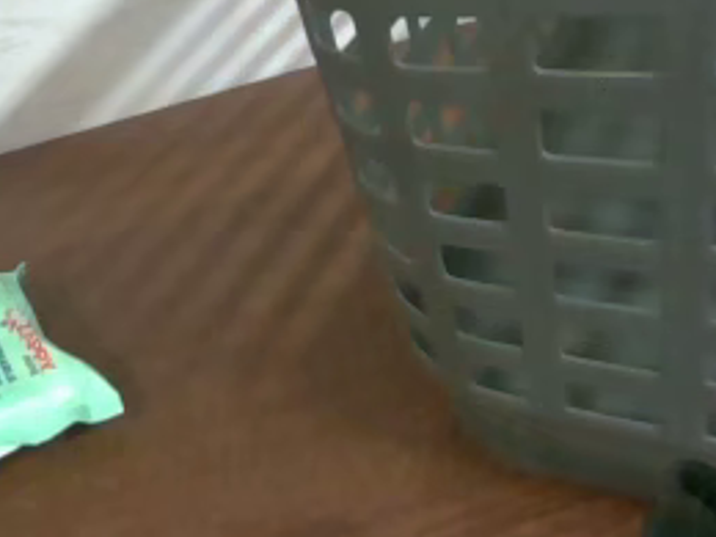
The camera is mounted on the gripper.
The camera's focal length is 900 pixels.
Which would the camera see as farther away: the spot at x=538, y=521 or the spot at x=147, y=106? The spot at x=147, y=106
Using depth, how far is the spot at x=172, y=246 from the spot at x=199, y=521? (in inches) 7.3 inches
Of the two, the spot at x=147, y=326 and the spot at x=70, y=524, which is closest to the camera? The spot at x=70, y=524
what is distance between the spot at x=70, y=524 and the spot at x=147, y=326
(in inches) 4.4 inches
